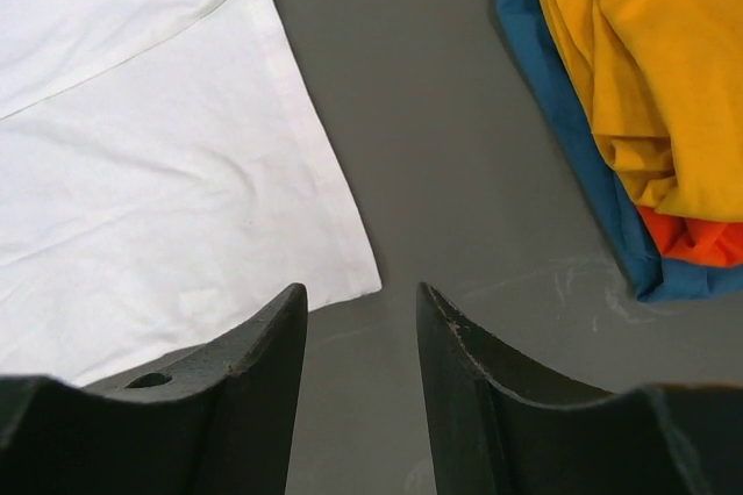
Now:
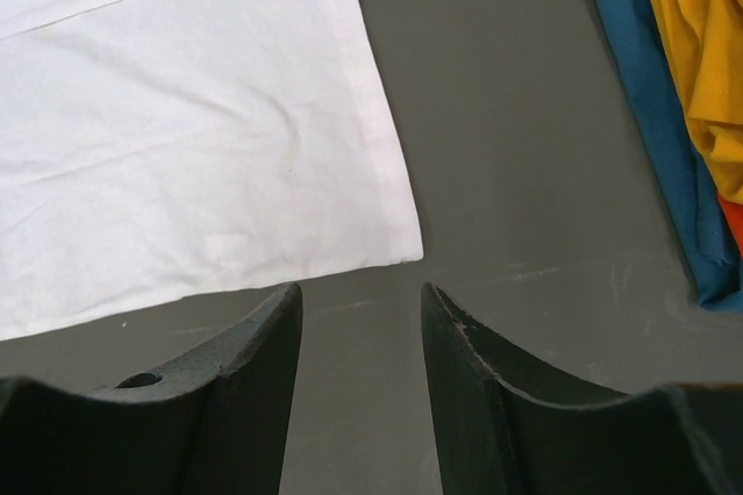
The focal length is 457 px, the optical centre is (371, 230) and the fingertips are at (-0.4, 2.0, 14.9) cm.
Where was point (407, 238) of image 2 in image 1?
[365, 273]
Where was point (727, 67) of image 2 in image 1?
[616, 89]
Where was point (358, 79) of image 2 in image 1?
[303, 131]
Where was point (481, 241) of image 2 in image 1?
[433, 266]
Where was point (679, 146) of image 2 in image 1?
[597, 158]
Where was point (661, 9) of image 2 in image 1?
[559, 41]
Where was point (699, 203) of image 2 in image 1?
[620, 208]
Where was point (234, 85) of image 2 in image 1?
[190, 150]
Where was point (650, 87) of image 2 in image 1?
[564, 108]
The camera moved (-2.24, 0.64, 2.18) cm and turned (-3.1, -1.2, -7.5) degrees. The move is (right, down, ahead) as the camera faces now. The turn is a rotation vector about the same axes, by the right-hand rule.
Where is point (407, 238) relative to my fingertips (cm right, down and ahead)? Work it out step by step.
Match in image 1: (365, 273)
Lens distortion: small
With the camera's turn undone = (365, 273) rotated by (3.1, 1.2, 7.5) degrees = (371, 248)
Parallax in x = 371 - 407 = -36 px
Pixels from centre = 371 - 371 = 0 px
Depth = (focal length · move right - pixels from centre · move ahead) / parallax = (457 · (-2.24) - 0 · 2.18) / (-36) = (-1023.68 - 0) / (-36) = -1023.68 / (-36) = 28.4 cm
Right of the camera = (x - centre x) · depth / focal length = (407 - 371) · 28.4 / 457 = 2.2 cm
Down from the camera = (y - centre y) · depth / focal length = (238 - 230) · 28.4 / 457 = 0.5 cm
Offset = (right, down, depth) - fingertips = (2.2, 0.5, 28.4) - (-0.4, 2.0, 14.9) = (2.6, -1.5, 13.5) cm
Between the fingers? no
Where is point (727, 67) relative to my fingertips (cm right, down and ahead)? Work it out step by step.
Match in image 1: (616, 89)
Lens distortion: small
With the camera's turn undone = (616, 89) rotated by (3.1, 1.2, 7.5) degrees = (651, 95)
Parallax in x = 651 - 727 = -76 px
Pixels from centre = 651 - 371 = 280 px
Depth = (focal length · move right - pixels from centre · move ahead) / parallax = (457 · (-2.24) - 280 · 2.18) / (-76) = (-1023.68 - 610.4) / (-76) = -1634.08 / (-76) = 21.5 cm
Right of the camera ≈ 17.0 cm
Down from the camera ≈ -7.7 cm
Offset = (right, down, depth) - fingertips = (17.0, -7.7, 21.5) - (-0.4, 2.0, 14.9) = (17.4, -9.7, 6.6) cm
Between the fingers? no
